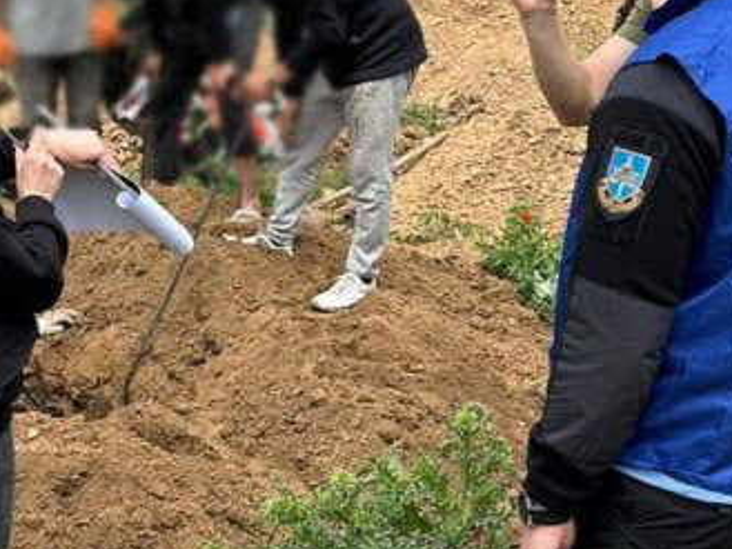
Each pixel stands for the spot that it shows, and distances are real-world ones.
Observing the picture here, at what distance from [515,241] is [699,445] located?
5.29 meters

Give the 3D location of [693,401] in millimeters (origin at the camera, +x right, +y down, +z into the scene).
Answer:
(570, 221, 2274)

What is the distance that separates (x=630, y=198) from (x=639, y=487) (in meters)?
0.56

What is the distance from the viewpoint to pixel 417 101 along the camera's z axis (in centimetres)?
1109

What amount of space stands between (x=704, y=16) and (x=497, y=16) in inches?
292

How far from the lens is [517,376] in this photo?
6084mm

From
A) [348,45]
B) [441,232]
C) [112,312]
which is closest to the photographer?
[348,45]

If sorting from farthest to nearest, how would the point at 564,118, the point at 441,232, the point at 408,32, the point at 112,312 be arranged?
the point at 441,232 → the point at 112,312 → the point at 564,118 → the point at 408,32

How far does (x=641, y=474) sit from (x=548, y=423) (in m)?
0.22

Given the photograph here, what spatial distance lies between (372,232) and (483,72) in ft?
16.8

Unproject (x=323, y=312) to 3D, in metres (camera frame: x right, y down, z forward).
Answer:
(-0.21, 0.19, 6.34)

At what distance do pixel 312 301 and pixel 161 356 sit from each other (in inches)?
33.0

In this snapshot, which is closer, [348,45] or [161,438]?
[348,45]

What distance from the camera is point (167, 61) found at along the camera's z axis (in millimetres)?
1271

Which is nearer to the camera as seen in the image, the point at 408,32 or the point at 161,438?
the point at 408,32

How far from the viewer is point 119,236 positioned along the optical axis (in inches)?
288

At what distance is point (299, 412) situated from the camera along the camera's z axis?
523 cm

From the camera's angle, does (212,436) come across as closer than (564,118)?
No

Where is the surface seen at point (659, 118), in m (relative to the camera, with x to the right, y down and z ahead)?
(0.48, -0.26, 2.11)

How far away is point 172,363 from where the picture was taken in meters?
6.03

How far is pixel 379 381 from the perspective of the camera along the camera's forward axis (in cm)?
556

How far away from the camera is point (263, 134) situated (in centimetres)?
153

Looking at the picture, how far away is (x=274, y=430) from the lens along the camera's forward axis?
5143 millimetres
